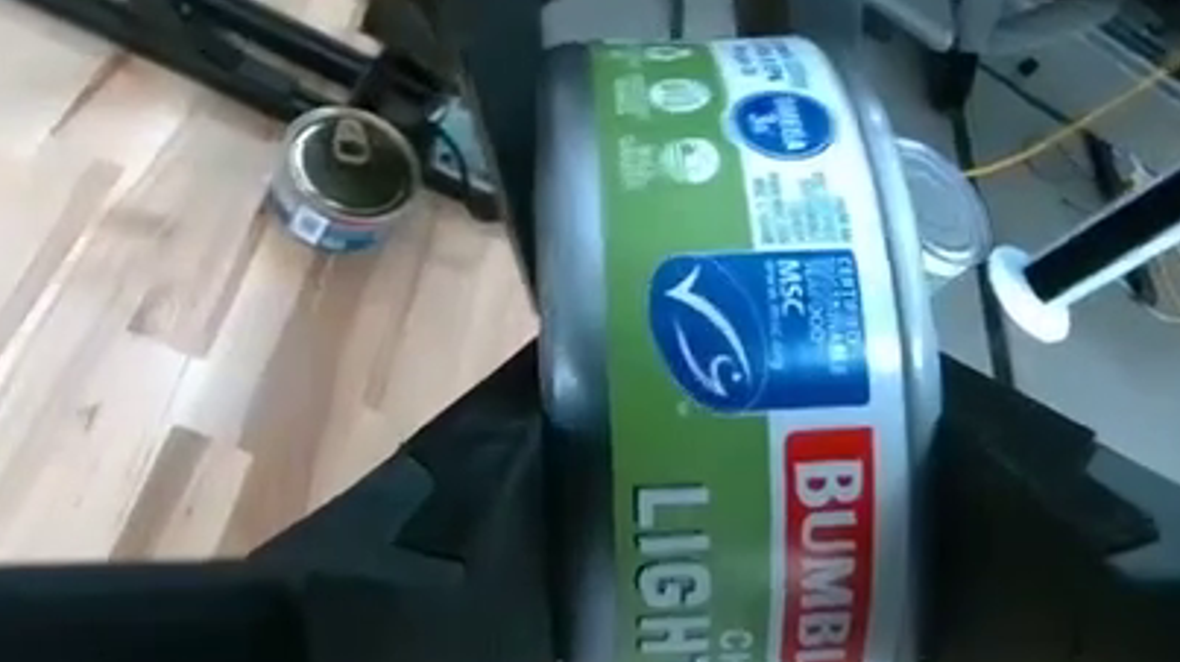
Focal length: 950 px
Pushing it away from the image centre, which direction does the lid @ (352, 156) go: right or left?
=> Left.
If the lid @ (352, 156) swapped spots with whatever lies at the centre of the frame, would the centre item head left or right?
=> Left.
